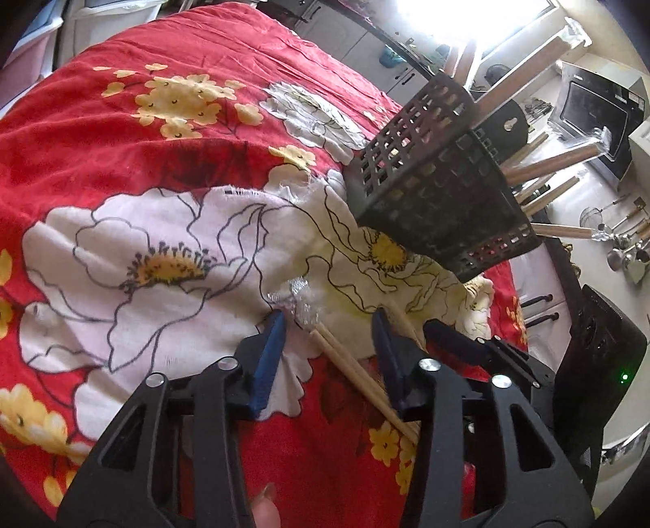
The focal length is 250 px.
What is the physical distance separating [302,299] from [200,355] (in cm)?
5.7

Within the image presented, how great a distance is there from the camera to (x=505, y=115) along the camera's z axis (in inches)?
5.90

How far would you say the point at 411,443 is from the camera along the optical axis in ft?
0.396

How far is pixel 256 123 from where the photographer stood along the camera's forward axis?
0.520ft

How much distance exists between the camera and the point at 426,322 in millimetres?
176

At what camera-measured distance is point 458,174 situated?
0.440 ft

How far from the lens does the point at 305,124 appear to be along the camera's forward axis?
19.3 cm

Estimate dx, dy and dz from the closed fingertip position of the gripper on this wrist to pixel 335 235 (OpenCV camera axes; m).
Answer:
(0.007, -0.049, 0.020)

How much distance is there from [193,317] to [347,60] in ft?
6.257

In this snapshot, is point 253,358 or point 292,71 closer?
point 253,358

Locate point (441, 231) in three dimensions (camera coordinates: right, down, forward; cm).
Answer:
(9.3, -2.2, 18.3)

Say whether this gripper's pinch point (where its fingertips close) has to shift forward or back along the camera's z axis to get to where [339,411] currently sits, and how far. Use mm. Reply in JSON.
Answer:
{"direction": "back", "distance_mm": 25}

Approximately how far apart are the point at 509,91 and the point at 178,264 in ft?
0.591

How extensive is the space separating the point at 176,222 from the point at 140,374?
65 mm

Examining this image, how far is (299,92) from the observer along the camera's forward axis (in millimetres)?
214

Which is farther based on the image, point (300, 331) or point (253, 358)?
point (300, 331)

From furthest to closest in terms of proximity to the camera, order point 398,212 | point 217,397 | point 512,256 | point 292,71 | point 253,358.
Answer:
point 292,71 > point 512,256 > point 398,212 > point 253,358 > point 217,397

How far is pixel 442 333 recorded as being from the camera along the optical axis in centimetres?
16.9

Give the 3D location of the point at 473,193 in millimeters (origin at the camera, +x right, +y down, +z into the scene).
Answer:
(102, -45, 146)

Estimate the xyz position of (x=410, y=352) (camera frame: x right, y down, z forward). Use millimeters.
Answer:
(32, 35, 85)

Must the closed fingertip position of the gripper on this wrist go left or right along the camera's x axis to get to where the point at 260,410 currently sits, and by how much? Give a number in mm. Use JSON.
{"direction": "left", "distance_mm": 21}

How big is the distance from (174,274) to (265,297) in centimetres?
4.2

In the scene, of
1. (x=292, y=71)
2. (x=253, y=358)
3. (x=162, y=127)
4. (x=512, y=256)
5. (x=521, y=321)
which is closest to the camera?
(x=253, y=358)

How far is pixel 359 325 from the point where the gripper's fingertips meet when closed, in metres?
0.020

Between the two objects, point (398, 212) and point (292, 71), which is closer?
point (398, 212)

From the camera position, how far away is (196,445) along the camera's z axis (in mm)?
43

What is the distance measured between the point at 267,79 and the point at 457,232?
228mm
